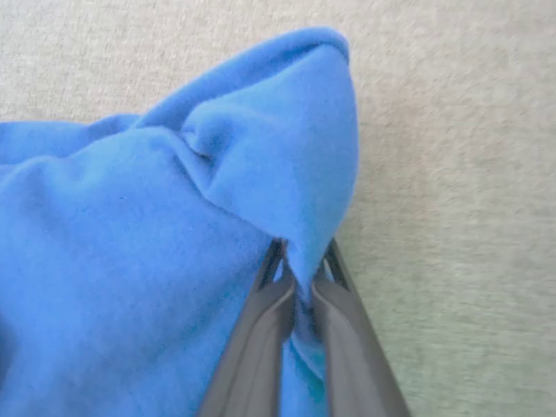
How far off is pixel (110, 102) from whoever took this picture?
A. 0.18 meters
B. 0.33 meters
A
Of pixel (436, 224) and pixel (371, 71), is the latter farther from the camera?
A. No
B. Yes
B
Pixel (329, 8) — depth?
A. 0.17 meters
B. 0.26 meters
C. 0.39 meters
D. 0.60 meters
A
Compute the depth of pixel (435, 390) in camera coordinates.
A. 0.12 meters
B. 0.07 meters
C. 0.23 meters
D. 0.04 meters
A
